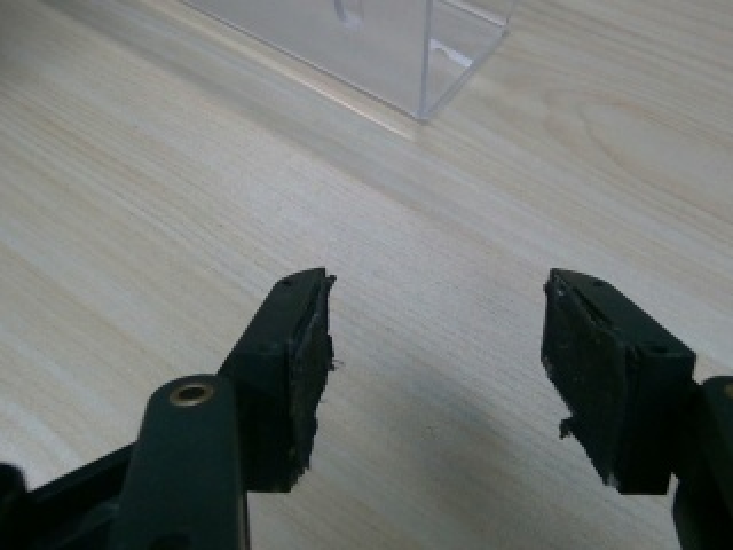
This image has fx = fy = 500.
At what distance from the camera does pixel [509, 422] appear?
About 127 millimeters
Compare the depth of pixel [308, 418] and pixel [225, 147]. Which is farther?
Pixel [225, 147]
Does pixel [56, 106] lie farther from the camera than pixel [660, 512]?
Yes
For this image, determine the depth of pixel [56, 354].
About 140 millimeters
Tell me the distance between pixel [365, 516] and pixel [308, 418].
About 50 millimeters
